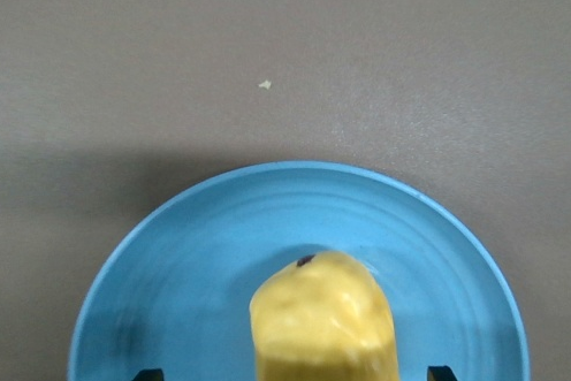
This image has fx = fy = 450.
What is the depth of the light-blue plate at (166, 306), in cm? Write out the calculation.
True size ≈ 18.4 cm
Edges: (77, 325), (522, 325)
Size in pixels = 522 − 77 = 445 px
Depth = focal length × true size ÷ size in pixels = 450 × 18.4 ÷ 445 = 18.6 cm
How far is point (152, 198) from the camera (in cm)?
19.8
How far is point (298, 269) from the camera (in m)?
0.180
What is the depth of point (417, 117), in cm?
19.7
